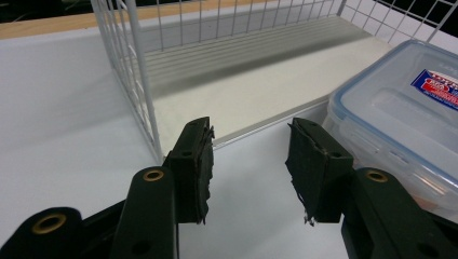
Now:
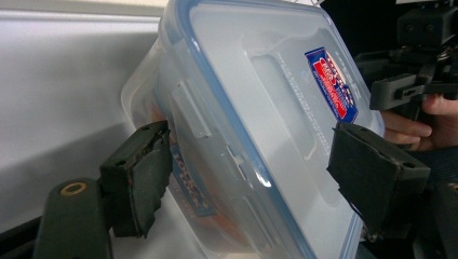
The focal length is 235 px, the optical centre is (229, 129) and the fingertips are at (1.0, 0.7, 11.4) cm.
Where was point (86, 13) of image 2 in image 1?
[279, 118]
